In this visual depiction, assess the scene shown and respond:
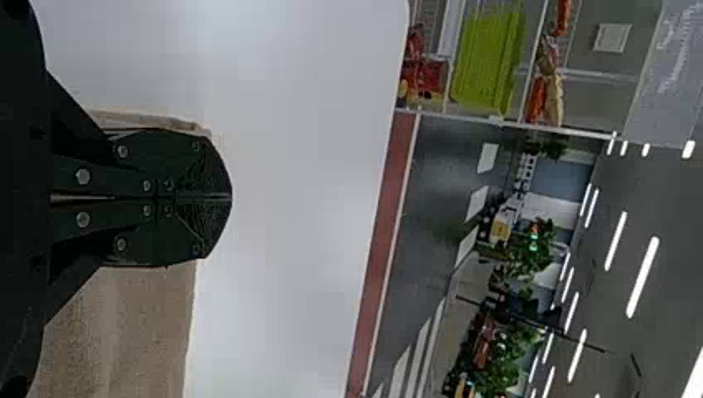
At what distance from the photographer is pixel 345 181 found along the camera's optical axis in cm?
51.4

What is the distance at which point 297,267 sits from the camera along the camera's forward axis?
46.2 cm

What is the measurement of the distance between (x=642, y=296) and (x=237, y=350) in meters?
6.546

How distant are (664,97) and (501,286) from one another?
375.69 inches

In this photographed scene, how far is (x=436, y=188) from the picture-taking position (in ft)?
14.135

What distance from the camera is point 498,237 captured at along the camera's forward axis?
8.516 meters

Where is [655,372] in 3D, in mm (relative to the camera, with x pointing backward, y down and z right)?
(-4112, 2023, 3512)

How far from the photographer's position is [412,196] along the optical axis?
3552 millimetres

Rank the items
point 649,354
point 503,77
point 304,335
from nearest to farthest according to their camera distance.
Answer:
point 304,335, point 503,77, point 649,354

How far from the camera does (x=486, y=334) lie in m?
11.432

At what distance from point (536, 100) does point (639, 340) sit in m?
5.352

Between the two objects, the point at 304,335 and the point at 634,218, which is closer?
the point at 304,335

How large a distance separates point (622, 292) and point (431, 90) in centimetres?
660.4

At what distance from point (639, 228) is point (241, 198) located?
7753mm

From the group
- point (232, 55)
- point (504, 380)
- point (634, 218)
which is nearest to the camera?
point (232, 55)

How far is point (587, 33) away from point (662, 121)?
2.174 feet

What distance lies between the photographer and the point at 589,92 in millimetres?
1701

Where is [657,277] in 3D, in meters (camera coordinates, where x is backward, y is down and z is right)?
(-4.793, 1.086, 4.124)

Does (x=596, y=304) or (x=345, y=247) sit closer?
(x=345, y=247)

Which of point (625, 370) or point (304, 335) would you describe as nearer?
point (304, 335)

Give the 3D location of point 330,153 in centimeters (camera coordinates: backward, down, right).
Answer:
(-46.3, -5.7, -2.7)

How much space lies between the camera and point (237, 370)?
0.409 metres

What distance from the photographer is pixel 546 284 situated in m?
11.785
